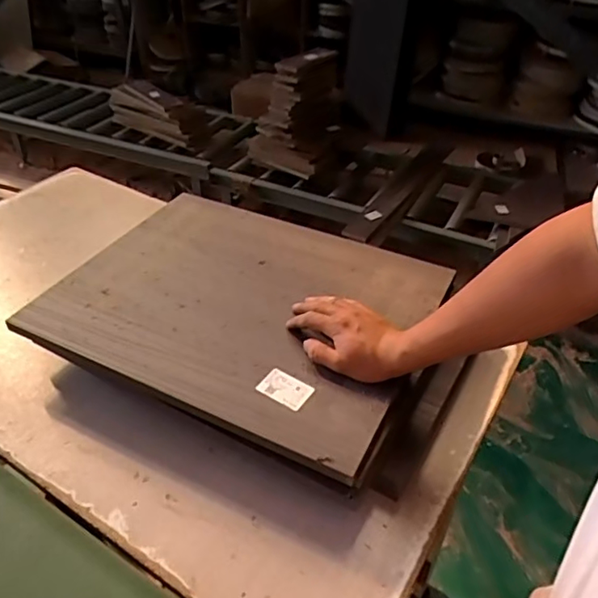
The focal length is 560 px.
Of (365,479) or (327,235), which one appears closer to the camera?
(365,479)

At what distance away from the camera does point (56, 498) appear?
647mm

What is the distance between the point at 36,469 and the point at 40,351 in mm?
187

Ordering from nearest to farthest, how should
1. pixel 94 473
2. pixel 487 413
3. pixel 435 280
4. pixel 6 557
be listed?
pixel 6 557 < pixel 94 473 < pixel 487 413 < pixel 435 280

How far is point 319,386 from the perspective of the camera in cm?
66.2

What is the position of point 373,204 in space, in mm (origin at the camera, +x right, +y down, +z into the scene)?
(292, -371, 2165)

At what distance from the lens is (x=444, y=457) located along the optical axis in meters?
0.695

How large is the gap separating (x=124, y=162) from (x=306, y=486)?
2432 millimetres

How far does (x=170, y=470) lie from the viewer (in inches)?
26.71

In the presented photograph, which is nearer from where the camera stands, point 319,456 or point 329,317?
point 319,456

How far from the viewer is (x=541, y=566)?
1.323m

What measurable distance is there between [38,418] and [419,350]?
50.0cm

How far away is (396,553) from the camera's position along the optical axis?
599mm

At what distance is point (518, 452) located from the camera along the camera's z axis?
5.314 ft

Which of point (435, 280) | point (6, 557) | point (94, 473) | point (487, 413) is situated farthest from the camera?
point (435, 280)

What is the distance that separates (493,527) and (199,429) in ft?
3.522

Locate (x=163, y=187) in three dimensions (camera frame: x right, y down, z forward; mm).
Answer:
(-693, -570, 2844)

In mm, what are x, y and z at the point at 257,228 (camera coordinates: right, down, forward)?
(-69, -118, 926)

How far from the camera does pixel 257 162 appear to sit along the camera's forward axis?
2.424 metres

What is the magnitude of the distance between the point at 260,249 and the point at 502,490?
1079mm

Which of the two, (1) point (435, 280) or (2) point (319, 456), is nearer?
(2) point (319, 456)

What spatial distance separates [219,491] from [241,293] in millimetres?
275

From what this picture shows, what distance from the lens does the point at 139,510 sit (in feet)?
2.080
